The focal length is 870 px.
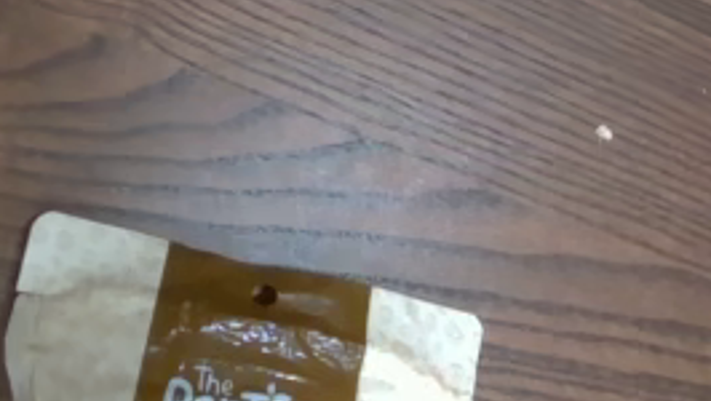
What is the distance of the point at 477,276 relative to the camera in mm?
318

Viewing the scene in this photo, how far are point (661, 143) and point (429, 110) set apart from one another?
0.089m

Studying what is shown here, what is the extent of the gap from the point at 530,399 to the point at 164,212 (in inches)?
5.84

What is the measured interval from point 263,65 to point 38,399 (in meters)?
0.133

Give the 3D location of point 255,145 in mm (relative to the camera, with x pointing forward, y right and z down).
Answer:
(296, -35, -18)

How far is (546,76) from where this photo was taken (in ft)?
1.072

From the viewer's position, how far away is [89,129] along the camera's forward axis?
280mm

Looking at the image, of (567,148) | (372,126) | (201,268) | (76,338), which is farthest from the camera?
(567,148)

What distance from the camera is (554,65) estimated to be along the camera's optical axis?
32.7cm

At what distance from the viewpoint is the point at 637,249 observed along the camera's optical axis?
0.336 m

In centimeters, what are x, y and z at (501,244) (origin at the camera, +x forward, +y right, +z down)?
(32.0, 5.0, 1.6)

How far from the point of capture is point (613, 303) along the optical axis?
0.333 m

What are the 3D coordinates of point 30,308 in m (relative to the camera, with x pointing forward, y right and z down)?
(0.264, -0.104, 0.034)

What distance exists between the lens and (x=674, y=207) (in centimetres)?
34.0

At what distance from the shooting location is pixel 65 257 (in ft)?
0.878

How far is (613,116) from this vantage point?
33.4cm

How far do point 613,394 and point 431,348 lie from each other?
8.0 cm

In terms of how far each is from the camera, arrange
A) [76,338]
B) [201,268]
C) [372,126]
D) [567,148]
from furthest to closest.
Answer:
[567,148]
[372,126]
[201,268]
[76,338]

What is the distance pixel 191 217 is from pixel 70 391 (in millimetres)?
71

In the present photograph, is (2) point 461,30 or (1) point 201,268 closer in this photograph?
(1) point 201,268

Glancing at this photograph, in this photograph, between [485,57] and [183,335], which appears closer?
[183,335]

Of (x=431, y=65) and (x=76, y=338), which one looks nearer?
(x=76, y=338)

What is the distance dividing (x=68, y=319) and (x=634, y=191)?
207 mm
